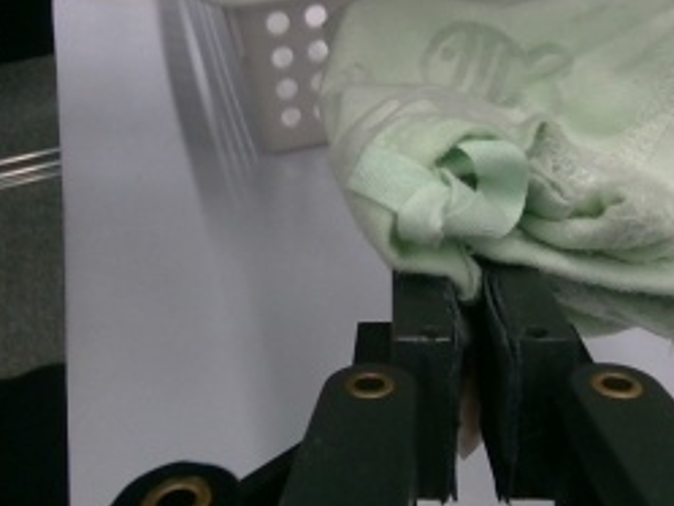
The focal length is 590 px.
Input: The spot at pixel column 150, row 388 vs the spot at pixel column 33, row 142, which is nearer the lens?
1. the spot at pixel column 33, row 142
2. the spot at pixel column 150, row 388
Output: 2. the spot at pixel column 150, row 388
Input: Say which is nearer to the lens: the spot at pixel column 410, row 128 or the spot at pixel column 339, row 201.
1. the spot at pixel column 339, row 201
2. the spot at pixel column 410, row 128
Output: 2. the spot at pixel column 410, row 128
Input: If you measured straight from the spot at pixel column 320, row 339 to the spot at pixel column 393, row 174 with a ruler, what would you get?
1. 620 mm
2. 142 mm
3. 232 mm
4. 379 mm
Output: 2. 142 mm
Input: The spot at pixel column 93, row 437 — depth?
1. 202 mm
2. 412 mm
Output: 1. 202 mm
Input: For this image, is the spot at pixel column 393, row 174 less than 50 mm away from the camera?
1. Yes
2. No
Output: 2. No
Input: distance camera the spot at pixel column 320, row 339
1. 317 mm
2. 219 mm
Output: 2. 219 mm
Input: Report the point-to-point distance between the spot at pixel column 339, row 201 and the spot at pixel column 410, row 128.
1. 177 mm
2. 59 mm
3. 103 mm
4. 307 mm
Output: 1. 177 mm
